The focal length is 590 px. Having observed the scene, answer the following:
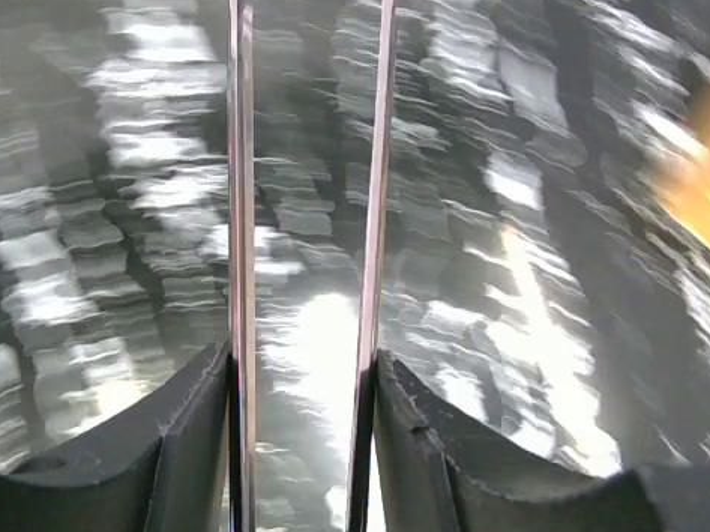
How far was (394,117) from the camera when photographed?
1.334ft

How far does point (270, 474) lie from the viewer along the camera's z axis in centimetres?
38.3

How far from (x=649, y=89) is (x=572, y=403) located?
0.233 metres

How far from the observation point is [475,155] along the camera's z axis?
41.6 cm

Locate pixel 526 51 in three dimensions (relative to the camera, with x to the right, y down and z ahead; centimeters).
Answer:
(12.0, -15.0, 42.6)

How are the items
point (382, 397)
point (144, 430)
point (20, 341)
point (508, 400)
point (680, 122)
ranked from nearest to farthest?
point (144, 430) → point (382, 397) → point (20, 341) → point (508, 400) → point (680, 122)

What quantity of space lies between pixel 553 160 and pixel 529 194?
0.101 ft

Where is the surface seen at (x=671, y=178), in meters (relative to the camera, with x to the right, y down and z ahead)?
(0.229, -0.063, 0.442)

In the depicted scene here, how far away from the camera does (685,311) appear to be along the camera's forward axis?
0.440 meters

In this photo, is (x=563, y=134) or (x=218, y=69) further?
(x=563, y=134)

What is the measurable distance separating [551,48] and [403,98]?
0.115 m

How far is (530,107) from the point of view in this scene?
425 mm

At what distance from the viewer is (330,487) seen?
39.0 centimetres

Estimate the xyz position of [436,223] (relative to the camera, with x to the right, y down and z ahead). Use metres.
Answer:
(0.055, -0.029, 0.409)

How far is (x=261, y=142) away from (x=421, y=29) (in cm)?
13.6

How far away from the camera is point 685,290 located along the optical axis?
1.446ft

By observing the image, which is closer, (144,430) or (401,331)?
(144,430)

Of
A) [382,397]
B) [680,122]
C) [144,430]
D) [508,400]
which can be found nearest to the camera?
[144,430]

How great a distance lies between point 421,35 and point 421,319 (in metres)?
0.195

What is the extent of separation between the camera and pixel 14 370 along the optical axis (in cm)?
35.6

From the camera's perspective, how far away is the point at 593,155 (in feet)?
1.417

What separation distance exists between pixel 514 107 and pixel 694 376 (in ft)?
0.773
